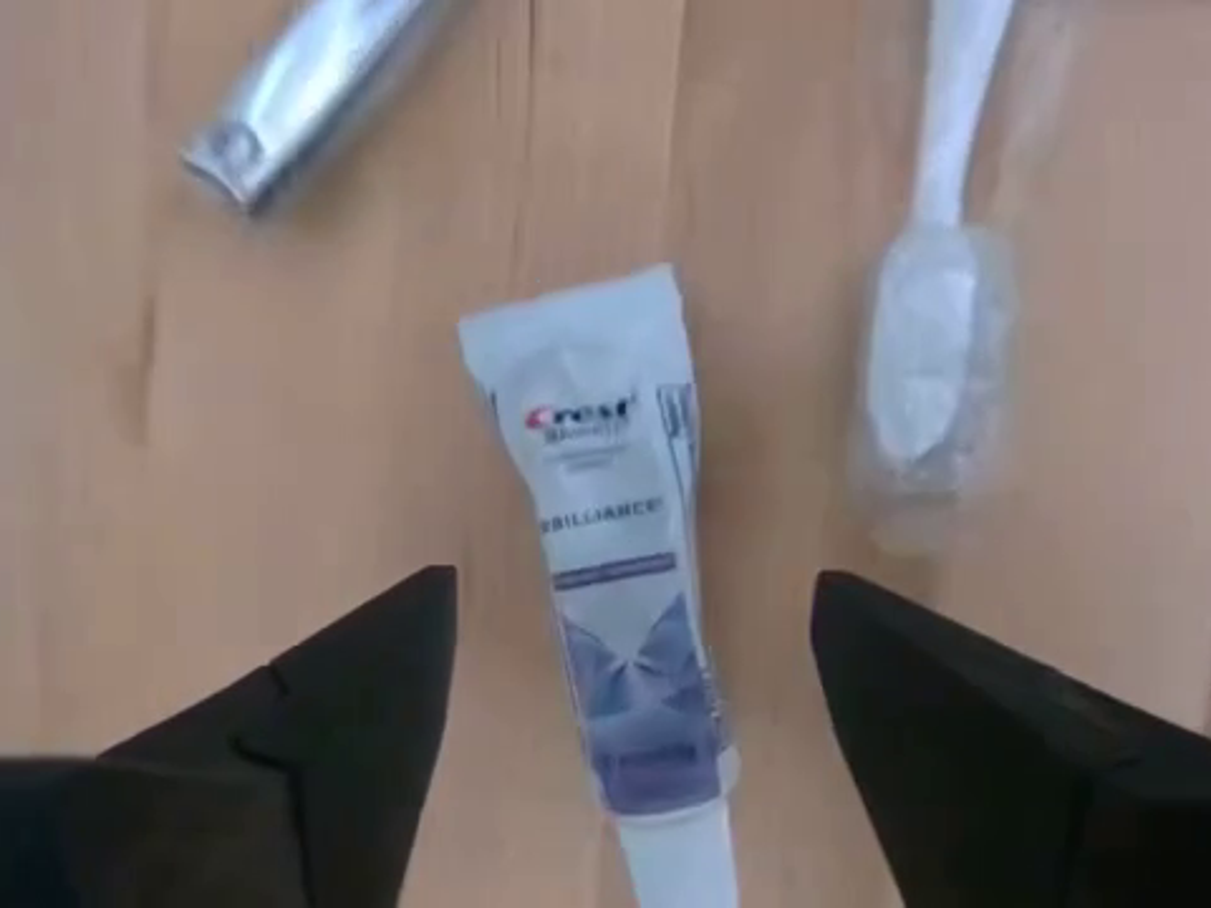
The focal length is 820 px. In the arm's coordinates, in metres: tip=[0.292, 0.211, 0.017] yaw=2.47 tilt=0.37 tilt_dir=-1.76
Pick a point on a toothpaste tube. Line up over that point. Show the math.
Toothpaste tube: at (614, 599)
Where the gripper would land: (656, 589)
Error right in the picture ≈ -0.006 m
Error up in the picture ≈ -0.001 m
Picture right, in the arm's axes = (cos(yaw), sin(yaw)) = (cos(2.47), sin(2.47)) = (-0.783, 0.622)
Picture up, in the arm's axes = (-sin(yaw), cos(yaw)) = (-0.622, -0.783)
Move = error right × picture right + error up × picture up = -0.006 × (-0.783, 0.622) + (-0.001) × (-0.622, -0.783) = (0.005, -0.003) m
Target = tip + move = (0.292, 0.211) + (0.005, -0.003) = (0.297, 0.208) m
Length of the move = √(0.005² + (-0.003)²) = 0.006 m
Lined up before moving (within 0.02 m)? 0.006 < 0.02, so yes
